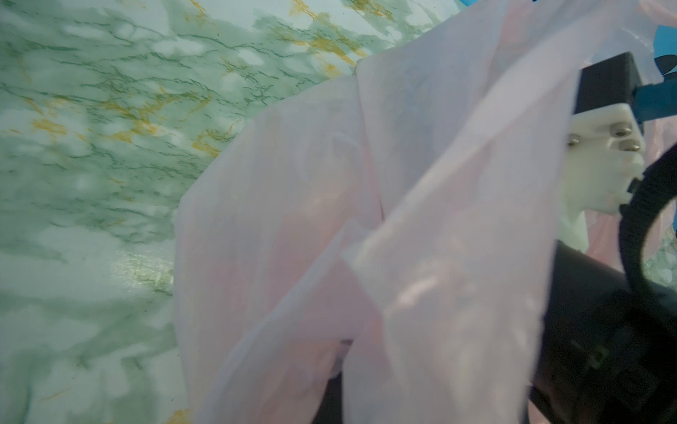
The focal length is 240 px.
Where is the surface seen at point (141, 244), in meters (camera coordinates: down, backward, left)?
(0.016, -0.145, 0.109)

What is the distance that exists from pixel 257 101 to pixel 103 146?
9.3 centimetres

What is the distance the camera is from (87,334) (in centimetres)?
13.2

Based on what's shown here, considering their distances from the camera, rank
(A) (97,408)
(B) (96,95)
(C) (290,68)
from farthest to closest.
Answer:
(C) (290,68)
(B) (96,95)
(A) (97,408)

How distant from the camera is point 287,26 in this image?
206mm

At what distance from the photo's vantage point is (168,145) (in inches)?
6.23

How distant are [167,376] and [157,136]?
0.127m

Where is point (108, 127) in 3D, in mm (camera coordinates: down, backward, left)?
(-46, -149, 133)

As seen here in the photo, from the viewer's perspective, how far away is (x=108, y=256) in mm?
139

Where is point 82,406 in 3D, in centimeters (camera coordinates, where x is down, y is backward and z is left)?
(8.2, -12.7, 11.7)

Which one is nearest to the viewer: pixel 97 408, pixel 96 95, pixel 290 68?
pixel 97 408

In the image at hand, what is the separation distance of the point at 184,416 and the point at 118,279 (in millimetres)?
74

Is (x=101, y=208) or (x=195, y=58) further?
(x=195, y=58)

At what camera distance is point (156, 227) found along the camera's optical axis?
0.488 feet

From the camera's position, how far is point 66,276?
0.133m

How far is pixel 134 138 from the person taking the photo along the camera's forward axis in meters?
0.153

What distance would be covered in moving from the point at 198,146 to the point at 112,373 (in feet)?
0.391

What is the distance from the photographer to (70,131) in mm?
143

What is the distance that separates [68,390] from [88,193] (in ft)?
0.285

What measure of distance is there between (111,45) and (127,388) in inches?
7.18

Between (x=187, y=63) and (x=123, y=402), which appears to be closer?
(x=123, y=402)

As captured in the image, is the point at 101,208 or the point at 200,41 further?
the point at 200,41

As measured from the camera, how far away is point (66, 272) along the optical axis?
133 mm
